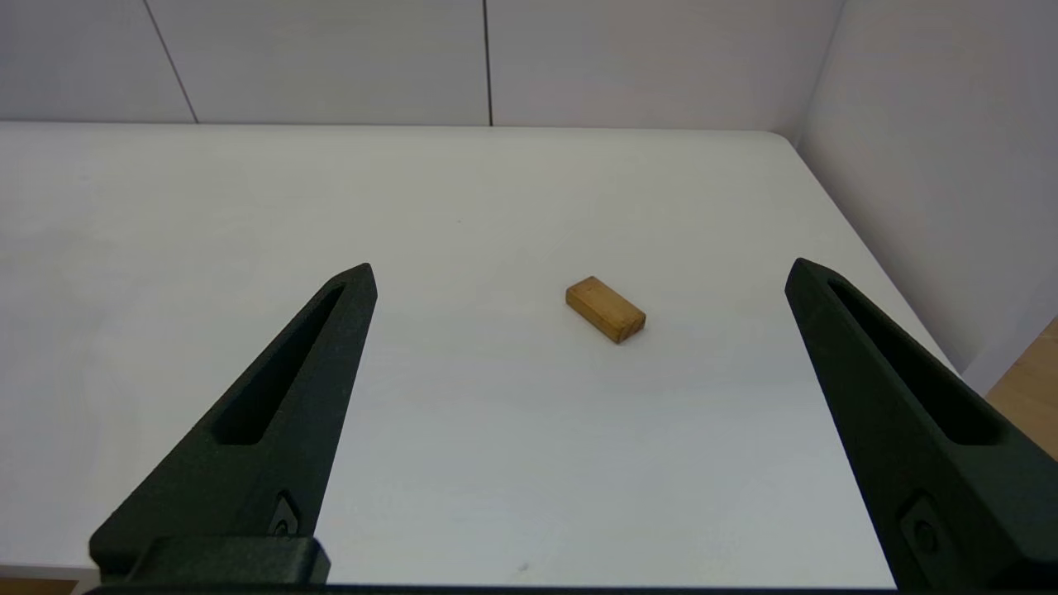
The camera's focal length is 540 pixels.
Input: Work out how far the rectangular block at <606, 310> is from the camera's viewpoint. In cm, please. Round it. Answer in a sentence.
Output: Looking through the camera, the rectangular block at <606, 310> is about 39 cm away.
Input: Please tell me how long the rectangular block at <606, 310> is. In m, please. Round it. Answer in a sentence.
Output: The estimated length of the rectangular block at <606, 310> is 0.06 m.
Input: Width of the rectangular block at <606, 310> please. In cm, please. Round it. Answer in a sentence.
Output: Measured across, the rectangular block at <606, 310> comes to 3 cm.
